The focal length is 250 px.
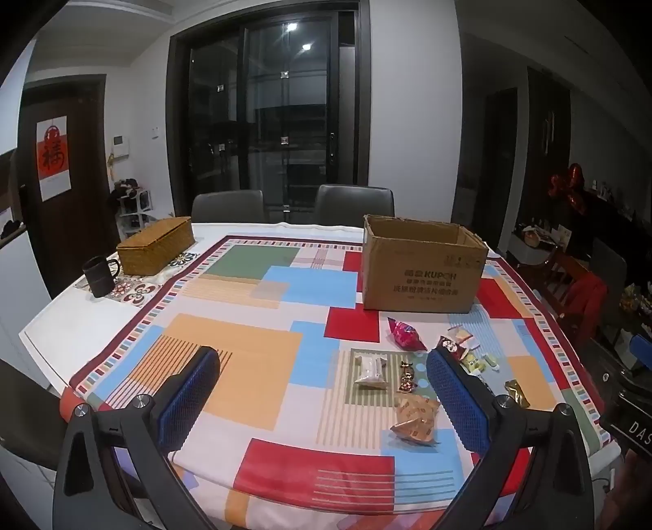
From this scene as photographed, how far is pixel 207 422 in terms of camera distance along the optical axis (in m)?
0.265

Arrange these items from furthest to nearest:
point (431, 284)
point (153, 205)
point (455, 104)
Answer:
point (153, 205)
point (455, 104)
point (431, 284)

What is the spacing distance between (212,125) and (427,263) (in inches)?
77.30

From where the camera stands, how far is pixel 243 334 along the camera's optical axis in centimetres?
42.3

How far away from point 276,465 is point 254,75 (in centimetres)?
204.8

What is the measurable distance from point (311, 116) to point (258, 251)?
124.8cm

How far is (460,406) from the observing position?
2.82 inches

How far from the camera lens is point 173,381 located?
0.073 metres

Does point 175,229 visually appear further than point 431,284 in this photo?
Yes

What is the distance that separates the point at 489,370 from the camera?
335 millimetres

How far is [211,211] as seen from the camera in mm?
1041

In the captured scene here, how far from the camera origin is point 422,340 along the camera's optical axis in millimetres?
409

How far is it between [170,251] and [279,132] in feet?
4.238

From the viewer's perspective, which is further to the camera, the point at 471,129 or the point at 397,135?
the point at 471,129

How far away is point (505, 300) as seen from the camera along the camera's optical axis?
1.666 feet

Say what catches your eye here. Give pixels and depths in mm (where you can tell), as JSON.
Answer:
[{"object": "orange packet", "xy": [416, 416], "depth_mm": 247}, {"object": "open cardboard box", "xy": [422, 269], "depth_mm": 426}, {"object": "red packet", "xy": [406, 335], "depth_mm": 384}, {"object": "dark mug", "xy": [100, 275]}, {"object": "clear white packet", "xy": [372, 369]}, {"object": "woven basket", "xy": [157, 245], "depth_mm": 605}]

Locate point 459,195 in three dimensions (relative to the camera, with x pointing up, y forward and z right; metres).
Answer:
(1.209, 3.175, 2.016)

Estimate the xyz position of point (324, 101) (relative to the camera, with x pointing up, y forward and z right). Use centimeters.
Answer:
(117.6, 137.8, 0.8)
